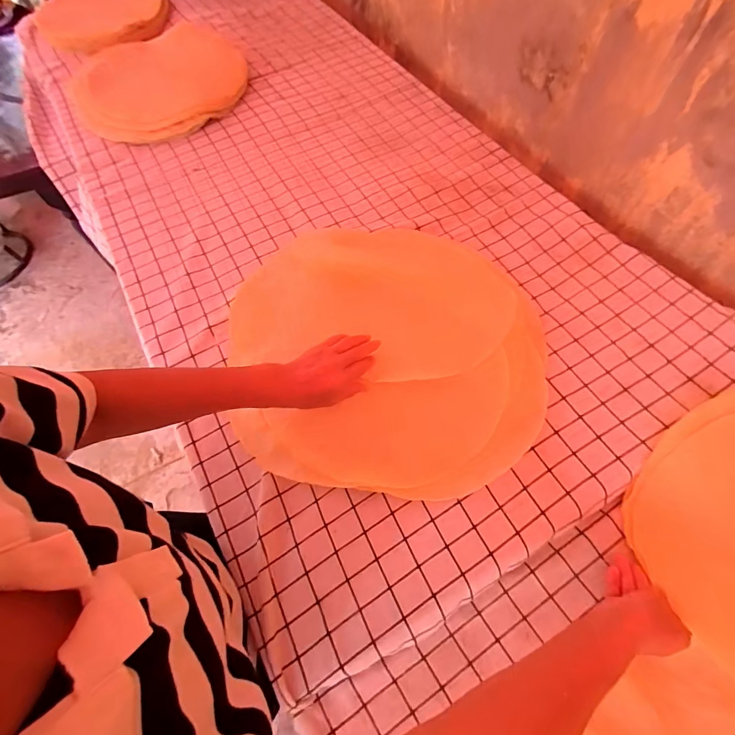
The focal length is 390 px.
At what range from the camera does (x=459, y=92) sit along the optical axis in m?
0.99

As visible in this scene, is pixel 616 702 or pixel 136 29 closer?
pixel 616 702

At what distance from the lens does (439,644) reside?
46.4 cm

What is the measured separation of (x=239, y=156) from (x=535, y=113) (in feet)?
2.11

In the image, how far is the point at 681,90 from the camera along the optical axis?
57.9 centimetres

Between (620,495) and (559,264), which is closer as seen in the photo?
(620,495)

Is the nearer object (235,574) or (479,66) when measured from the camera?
(235,574)

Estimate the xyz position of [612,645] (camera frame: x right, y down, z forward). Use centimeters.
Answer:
(22.6, 25.6, 35.8)

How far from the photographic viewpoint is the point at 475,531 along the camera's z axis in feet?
1.58

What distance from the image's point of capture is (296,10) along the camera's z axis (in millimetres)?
1122

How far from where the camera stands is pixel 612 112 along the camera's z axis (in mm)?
685

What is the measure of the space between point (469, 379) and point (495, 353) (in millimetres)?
61

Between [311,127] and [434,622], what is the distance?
97.3cm

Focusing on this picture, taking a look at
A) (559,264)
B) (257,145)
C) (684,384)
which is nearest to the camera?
(684,384)

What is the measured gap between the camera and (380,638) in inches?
17.14

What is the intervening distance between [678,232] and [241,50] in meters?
1.13

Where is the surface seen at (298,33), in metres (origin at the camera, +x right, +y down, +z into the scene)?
(-0.191, -0.921, 1.071)

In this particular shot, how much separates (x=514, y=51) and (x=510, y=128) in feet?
0.46

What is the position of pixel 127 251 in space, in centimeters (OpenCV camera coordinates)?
(-45.1, -21.7, 72.7)

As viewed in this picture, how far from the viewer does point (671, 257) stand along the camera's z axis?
2.347 feet

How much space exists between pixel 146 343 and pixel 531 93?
904mm

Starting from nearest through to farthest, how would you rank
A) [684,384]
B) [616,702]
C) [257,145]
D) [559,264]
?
[616,702]
[684,384]
[559,264]
[257,145]

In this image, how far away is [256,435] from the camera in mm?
538
